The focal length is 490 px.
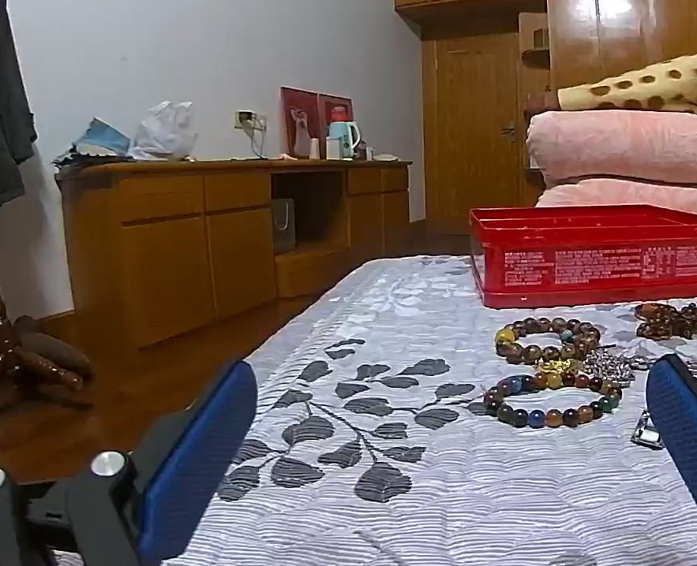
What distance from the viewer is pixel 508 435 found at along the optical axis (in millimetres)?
203

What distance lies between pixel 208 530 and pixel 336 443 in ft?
0.253

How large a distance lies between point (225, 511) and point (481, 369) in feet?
0.575

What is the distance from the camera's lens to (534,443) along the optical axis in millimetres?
192

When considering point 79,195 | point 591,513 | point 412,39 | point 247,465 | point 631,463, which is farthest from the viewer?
point 412,39

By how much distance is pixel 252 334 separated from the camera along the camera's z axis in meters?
1.812

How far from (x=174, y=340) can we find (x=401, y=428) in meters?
1.697

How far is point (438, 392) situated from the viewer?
255mm

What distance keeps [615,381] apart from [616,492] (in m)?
0.098

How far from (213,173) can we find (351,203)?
970mm

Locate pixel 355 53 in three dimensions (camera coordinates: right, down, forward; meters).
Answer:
(0.002, -1.662, 3.271)

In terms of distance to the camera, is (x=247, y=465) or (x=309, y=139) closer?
(x=247, y=465)

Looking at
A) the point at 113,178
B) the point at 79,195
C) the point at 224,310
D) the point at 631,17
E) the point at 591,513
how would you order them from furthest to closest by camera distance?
1. the point at 631,17
2. the point at 224,310
3. the point at 79,195
4. the point at 113,178
5. the point at 591,513

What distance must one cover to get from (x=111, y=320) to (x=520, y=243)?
5.210ft

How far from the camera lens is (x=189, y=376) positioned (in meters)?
1.519

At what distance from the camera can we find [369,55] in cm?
344.6

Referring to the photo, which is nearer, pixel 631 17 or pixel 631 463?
pixel 631 463

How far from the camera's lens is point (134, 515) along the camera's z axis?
67mm

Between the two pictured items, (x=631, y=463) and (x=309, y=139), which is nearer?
(x=631, y=463)

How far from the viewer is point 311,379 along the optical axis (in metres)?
0.282

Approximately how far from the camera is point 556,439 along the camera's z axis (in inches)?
7.67

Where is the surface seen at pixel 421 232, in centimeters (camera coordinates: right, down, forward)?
(62.6, -43.9, 415.0)

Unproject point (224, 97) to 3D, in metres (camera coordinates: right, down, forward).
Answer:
(-0.673, -0.923, 2.326)
